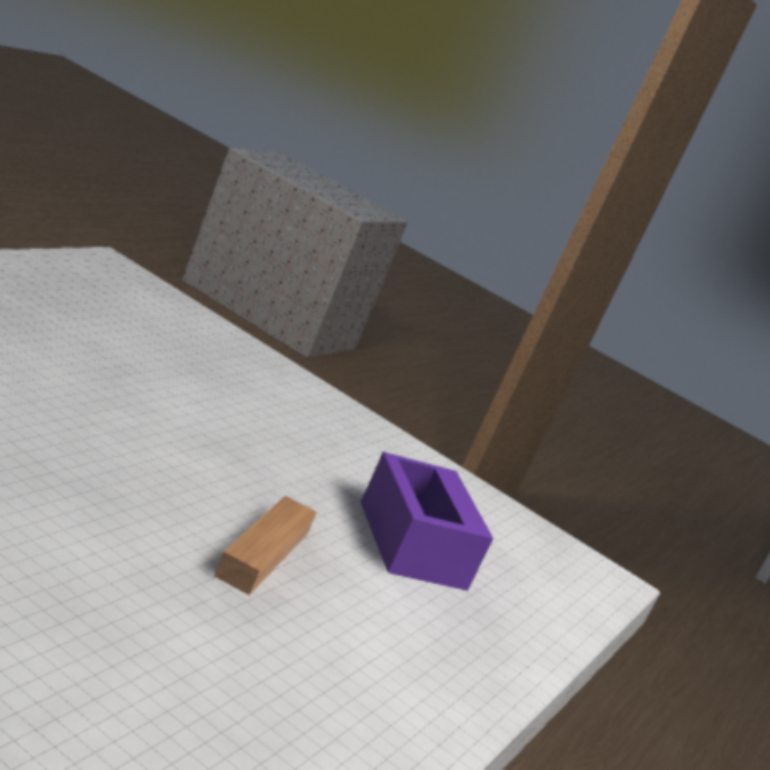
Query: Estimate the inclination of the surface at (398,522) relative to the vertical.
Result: approximately 0 degrees
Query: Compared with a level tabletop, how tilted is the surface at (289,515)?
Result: approximately 0 degrees
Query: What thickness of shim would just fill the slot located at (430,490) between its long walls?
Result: approximately 0.026 m
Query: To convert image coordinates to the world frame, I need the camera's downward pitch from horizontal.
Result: approximately 19 degrees
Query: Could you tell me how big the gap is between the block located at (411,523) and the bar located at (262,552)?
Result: approximately 0.045 m
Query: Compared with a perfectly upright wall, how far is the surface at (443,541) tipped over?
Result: approximately 0 degrees
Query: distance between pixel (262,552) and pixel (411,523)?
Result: approximately 0.094 m
